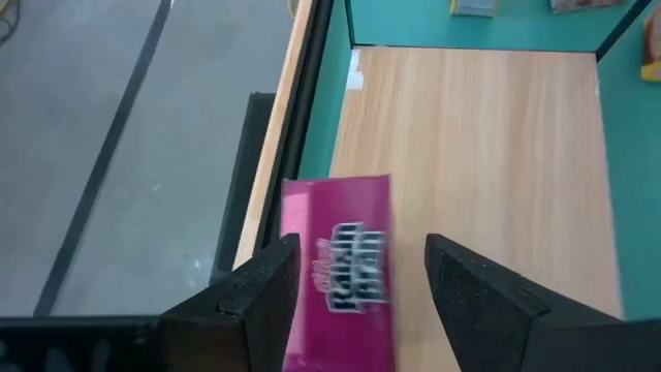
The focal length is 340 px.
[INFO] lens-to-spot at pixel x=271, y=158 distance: 315 millimeters.
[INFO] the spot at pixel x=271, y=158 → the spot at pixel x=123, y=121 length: 1467 millimeters.
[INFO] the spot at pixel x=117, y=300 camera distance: 1165 millimeters.
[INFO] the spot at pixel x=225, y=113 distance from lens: 1384 millimeters.
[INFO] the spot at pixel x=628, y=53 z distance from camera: 308 millimeters.
